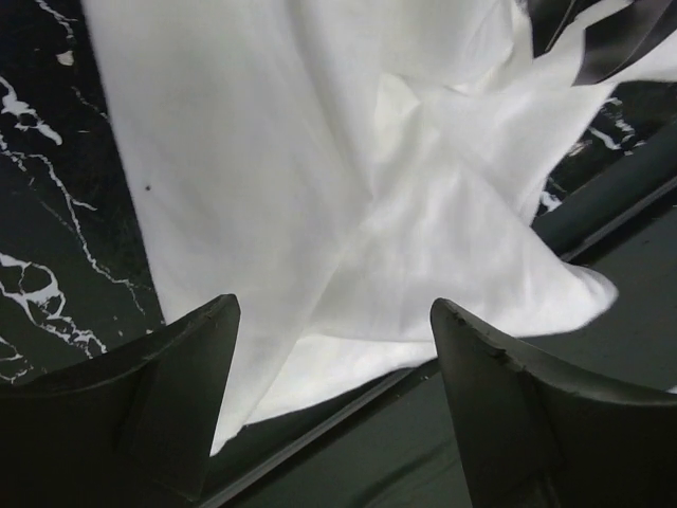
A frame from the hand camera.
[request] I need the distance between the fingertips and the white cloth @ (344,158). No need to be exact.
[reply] 75 millimetres, roughly.
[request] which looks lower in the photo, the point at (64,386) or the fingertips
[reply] The point at (64,386) is lower in the photo.
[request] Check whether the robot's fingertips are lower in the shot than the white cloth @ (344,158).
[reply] Yes.
